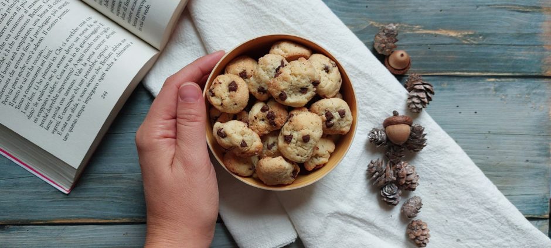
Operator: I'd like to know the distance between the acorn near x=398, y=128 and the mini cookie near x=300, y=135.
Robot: Estimated: 10.7 cm.
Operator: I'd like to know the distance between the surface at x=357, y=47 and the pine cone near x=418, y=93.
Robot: Estimated: 6.8 cm.
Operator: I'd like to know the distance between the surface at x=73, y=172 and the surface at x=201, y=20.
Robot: Estimated: 18.1 cm.
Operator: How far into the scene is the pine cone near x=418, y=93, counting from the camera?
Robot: I'd say 45.6 cm.
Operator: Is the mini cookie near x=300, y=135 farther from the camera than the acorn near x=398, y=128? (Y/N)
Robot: N
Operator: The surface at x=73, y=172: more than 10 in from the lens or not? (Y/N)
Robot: Y
